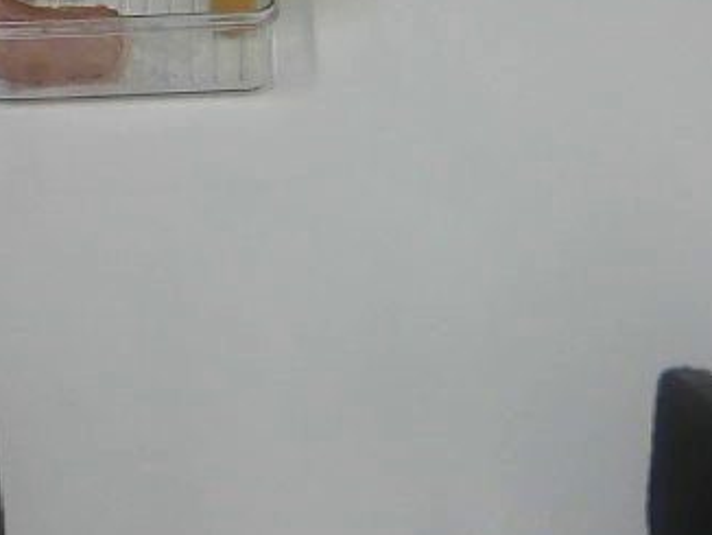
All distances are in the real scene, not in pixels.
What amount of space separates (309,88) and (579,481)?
0.645 feet

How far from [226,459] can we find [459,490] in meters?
0.077

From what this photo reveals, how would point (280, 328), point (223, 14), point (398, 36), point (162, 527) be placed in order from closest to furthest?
point (162, 527), point (280, 328), point (223, 14), point (398, 36)

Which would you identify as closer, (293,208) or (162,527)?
(162,527)

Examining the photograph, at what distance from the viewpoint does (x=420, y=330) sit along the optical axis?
1.299 ft

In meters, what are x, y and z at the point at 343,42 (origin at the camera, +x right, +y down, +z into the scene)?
(-0.005, -0.100, 0.477)

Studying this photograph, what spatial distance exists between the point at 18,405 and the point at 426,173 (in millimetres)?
178

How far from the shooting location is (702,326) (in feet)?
1.316

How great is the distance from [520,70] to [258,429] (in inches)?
7.86

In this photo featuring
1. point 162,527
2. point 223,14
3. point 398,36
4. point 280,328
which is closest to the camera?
point 162,527

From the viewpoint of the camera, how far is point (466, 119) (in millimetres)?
454

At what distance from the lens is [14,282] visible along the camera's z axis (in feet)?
1.320

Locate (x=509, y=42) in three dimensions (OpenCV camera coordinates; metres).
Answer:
(0.068, -0.100, 0.480)

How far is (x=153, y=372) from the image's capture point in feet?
1.257

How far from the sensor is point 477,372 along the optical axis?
0.387m

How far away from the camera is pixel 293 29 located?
48.2 cm

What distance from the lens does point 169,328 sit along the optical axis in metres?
0.393

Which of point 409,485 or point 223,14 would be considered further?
point 223,14

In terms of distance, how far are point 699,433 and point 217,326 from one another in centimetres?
29.7

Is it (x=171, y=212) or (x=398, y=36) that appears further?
(x=398, y=36)

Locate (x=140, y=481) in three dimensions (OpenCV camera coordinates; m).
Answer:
(-0.070, 0.069, 0.361)

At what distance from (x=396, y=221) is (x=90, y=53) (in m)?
0.142

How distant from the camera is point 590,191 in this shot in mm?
435
